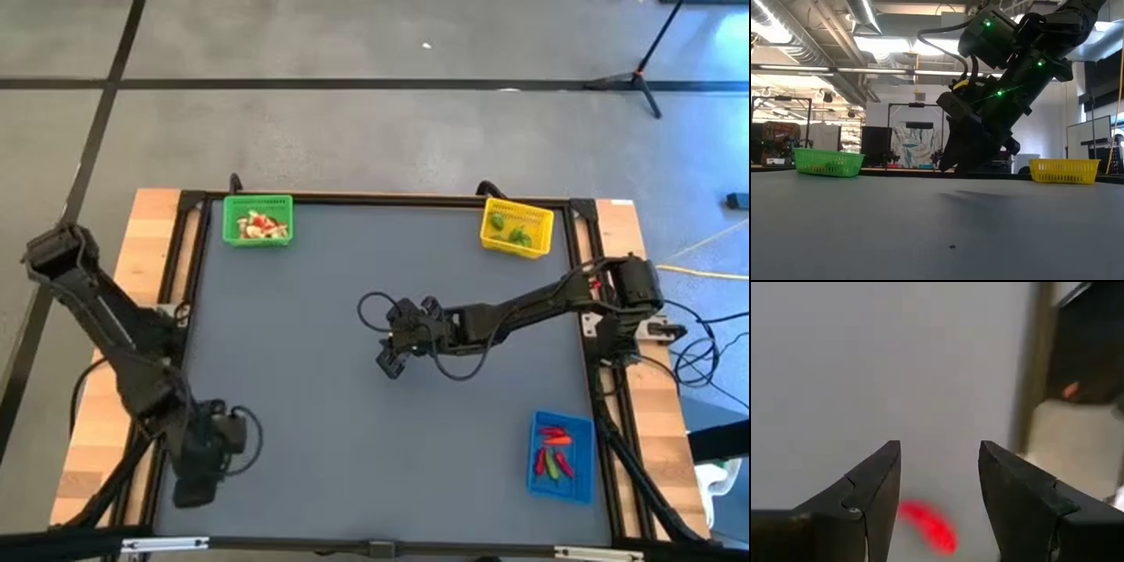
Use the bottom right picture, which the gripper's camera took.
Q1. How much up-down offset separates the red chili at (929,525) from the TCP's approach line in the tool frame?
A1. Down: 9.0 cm.

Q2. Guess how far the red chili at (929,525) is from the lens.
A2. About 19.7 cm.

